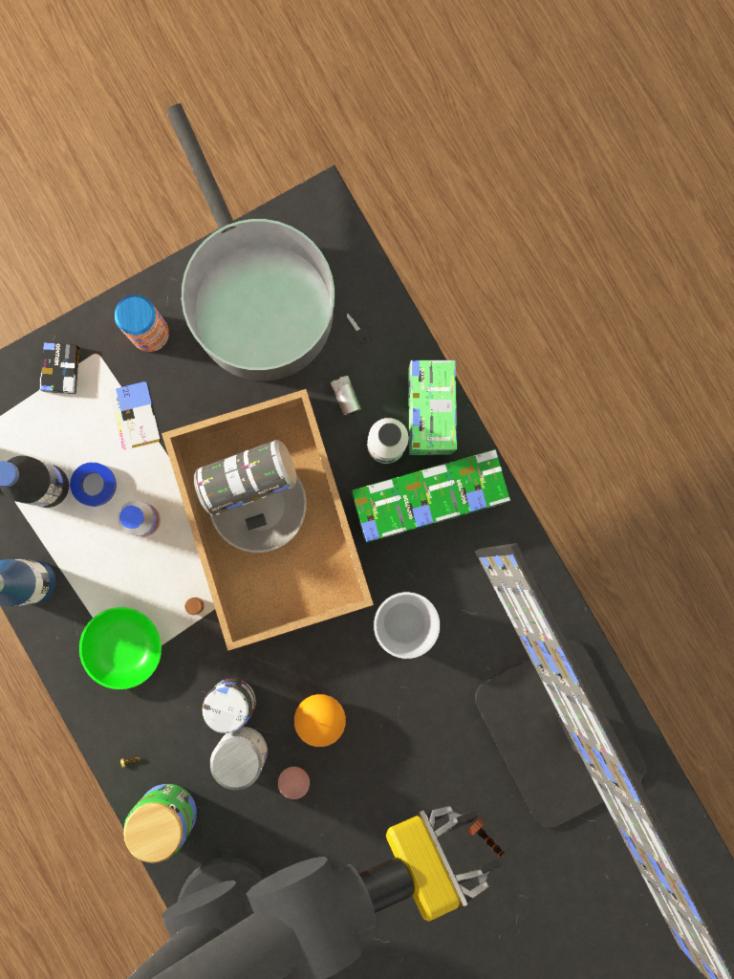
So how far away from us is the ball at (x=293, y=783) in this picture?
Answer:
1.71 m
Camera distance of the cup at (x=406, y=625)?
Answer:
1.76 m
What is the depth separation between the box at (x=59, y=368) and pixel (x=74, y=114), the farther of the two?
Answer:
0.85 m
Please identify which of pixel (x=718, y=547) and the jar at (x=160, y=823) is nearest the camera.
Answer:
the jar at (x=160, y=823)
